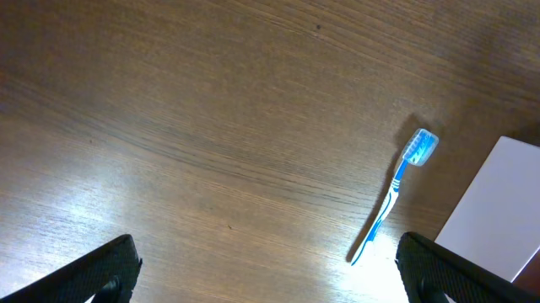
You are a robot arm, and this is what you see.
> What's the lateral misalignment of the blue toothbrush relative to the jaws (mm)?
Right: 153mm
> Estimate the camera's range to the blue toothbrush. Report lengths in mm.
278mm
